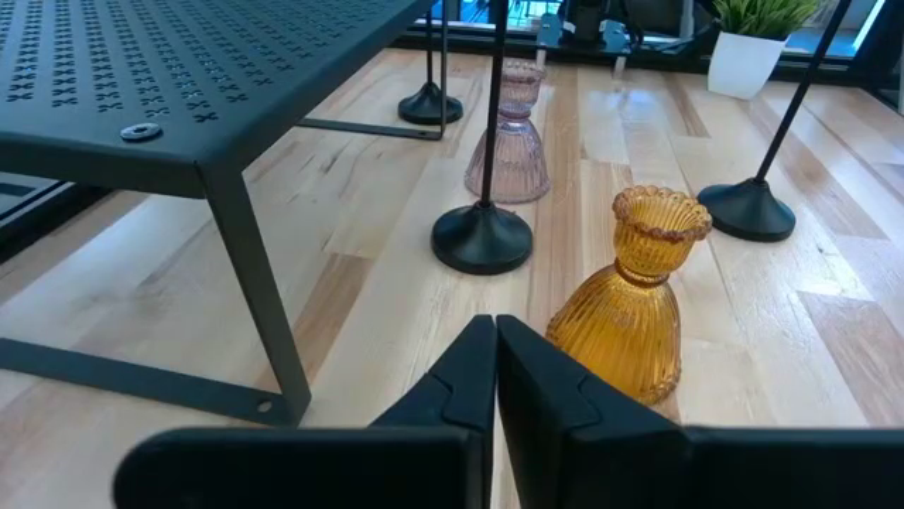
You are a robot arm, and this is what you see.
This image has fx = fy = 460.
Query: What is the depth gap between the gripper fingertips and the slim black holder at (752, 217), along the approach direction only (cm)?
Result: 23.4
Query: Tell me the sideways offset of the slim black holder at (752, 217) relative to the end effector. Answer in cm. Use signs: + is right.
Result: +21.1
